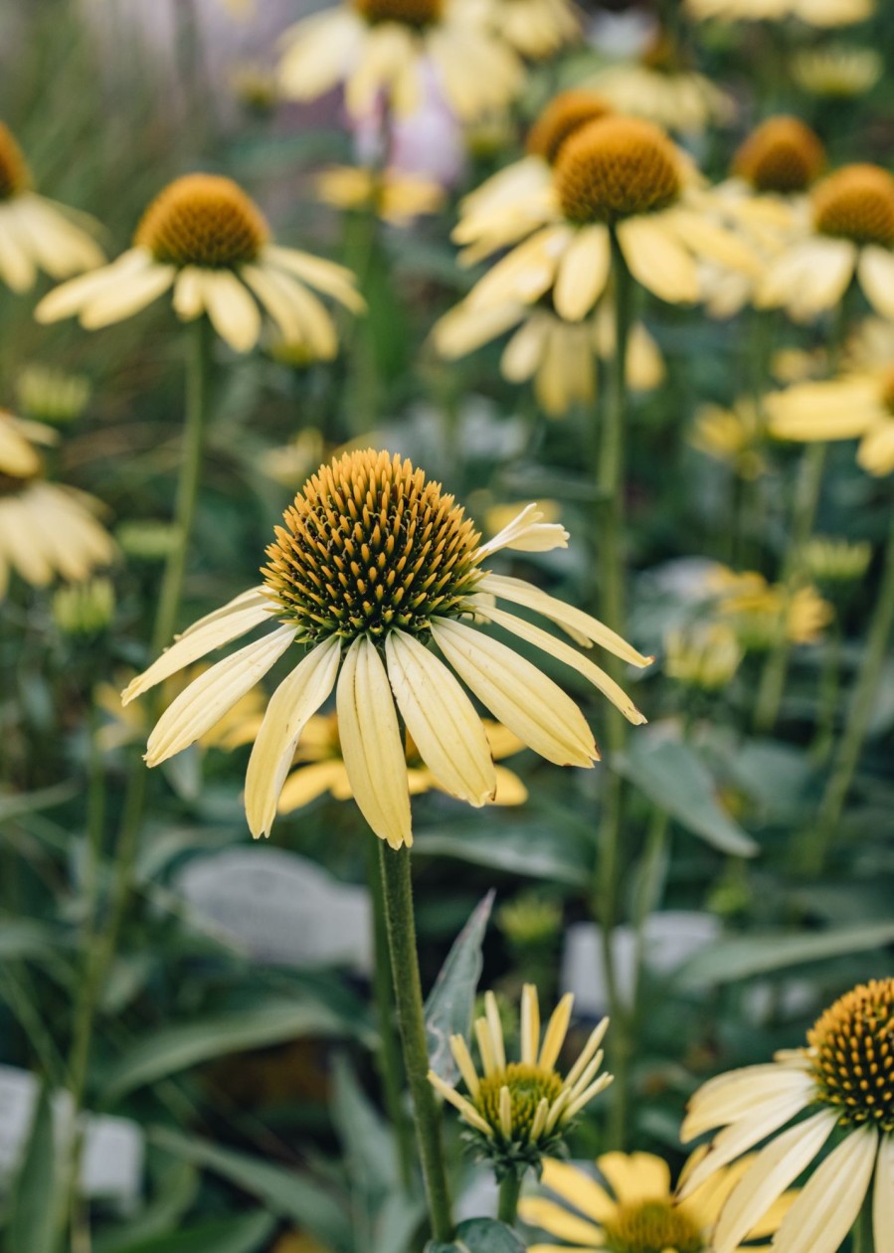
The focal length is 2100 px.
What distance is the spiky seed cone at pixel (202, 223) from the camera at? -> 53.0 cm
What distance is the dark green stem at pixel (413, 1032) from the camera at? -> 36.6 cm
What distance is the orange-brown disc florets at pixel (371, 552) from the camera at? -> 37.6 cm
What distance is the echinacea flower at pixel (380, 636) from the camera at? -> 36.8 cm
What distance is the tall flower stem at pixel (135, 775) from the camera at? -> 54.4 cm
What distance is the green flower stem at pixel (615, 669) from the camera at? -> 50.9 cm
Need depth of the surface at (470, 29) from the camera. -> 69.4 cm
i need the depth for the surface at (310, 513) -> 38.4 cm
